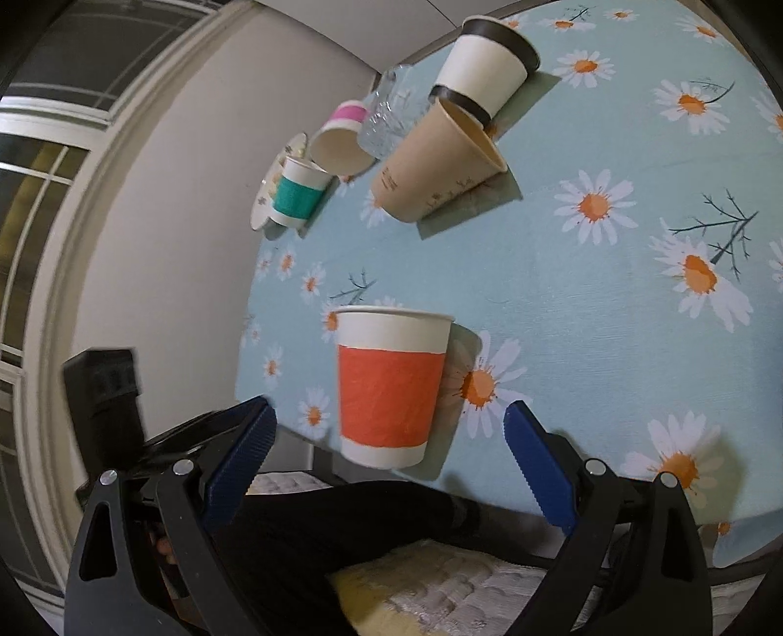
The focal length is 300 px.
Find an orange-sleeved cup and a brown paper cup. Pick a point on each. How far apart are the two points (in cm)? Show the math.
Orange-sleeved cup: at (390, 350), depth ≈ 15.7 cm
Brown paper cup: at (447, 155), depth ≈ 16.4 cm
Offset in the image plane ≈ 12.4 cm
Depth offset = 16.4 − 15.7 = 0.7 cm
Distance = √(offset in the image plane² + depth offset²) = √(12.4² + 0.7²) = 12.4 cm
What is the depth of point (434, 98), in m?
0.185
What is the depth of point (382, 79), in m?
0.221
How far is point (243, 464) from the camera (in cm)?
8.1
